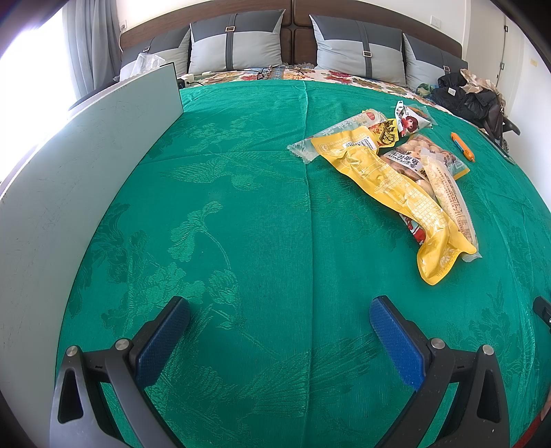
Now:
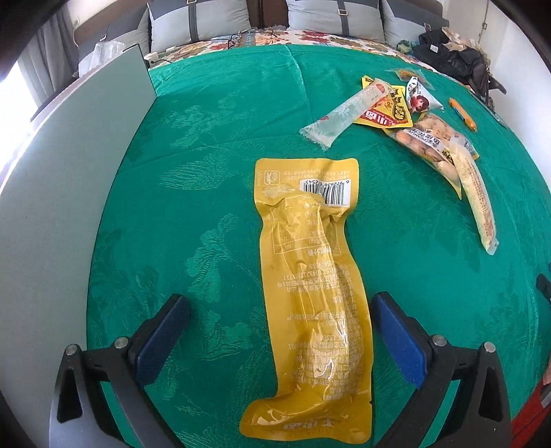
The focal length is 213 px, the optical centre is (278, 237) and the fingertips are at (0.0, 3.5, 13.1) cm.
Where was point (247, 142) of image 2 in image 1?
[244, 153]
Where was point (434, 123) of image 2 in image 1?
[417, 144]
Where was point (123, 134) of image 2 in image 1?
[148, 136]
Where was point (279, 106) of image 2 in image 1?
[279, 129]
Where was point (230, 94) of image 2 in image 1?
[243, 117]
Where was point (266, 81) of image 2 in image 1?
[276, 109]
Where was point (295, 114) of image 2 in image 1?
[291, 136]
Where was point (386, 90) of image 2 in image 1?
[377, 118]
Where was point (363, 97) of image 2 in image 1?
[350, 122]
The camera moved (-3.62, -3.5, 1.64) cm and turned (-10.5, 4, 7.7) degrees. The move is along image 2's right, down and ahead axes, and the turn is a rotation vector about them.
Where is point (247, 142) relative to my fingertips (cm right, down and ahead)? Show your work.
In image 1: (244, 153)
Lens distortion: small
Corrected for the turn = (244, 153) rotated by (10.5, -4, -7.7) degrees = (209, 109)
Shift in x = 209 − 247 = -38 px
Pixels from centre = 209 − 278 = -69 px
Depth = (focal length × move right − pixels from centre × move ahead) ÷ shift = (213 × (-3.62) − (-69) × 1.64) ÷ (-38) = (-771.06 − (-113.16)) ÷ (-38) = -657.9 ÷ (-38) = 17.3 cm
Right of the camera ≈ -2.7 cm
Down from the camera ≈ -8.4 cm
Offset = (right, down, depth) − fingertips = (-2.7, -8.4, 17.3) − (0.0, 3.5, 13.1) = (-2.7, -11.9, 4.2) cm
If I closed now, would that point be between the fingertips? no
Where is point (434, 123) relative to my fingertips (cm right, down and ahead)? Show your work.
In image 1: (417, 144)
Lens distortion: too large to triangulate
Depth by eye ≈ 15.6 cm
Right of the camera ≈ 16.6 cm
Down from the camera ≈ -12.1 cm
Offset = (right, down, depth) − fingertips = (16.6, -12.1, 15.6) − (0.0, 3.5, 13.1) = (16.6, -15.6, 2.5) cm
If I closed now, would that point be between the fingertips? no
